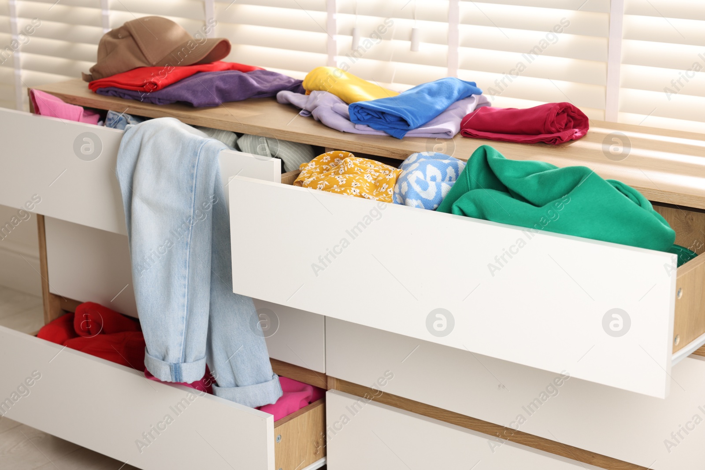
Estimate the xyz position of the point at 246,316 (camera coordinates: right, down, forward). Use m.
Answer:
(-0.20, 0.15, 1.35)

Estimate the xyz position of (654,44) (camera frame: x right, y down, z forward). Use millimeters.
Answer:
(623, -393, 1483)

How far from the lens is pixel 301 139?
4.62ft

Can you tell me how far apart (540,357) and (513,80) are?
0.90m

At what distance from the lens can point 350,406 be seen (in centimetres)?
137

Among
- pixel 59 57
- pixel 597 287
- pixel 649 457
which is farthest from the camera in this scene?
pixel 59 57

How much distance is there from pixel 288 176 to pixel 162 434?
57 cm

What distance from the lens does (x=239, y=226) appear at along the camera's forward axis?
3.75 ft

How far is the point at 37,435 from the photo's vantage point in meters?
1.88

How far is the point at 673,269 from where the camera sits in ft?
2.68

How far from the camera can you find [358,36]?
1849mm

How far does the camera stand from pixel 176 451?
140cm

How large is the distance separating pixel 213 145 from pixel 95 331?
0.69m

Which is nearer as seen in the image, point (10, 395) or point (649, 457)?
point (649, 457)

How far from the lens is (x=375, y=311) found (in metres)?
1.05

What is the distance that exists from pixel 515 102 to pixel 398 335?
697mm

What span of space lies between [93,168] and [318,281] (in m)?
0.63

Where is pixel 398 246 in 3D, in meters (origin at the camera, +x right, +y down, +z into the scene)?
(0.06, 0.02, 1.00)

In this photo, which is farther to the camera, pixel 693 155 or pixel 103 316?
pixel 103 316

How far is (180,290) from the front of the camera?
1305mm

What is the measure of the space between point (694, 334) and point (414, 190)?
45 centimetres

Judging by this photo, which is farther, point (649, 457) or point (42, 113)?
point (42, 113)

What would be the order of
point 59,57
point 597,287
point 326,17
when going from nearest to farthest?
point 597,287 → point 326,17 → point 59,57
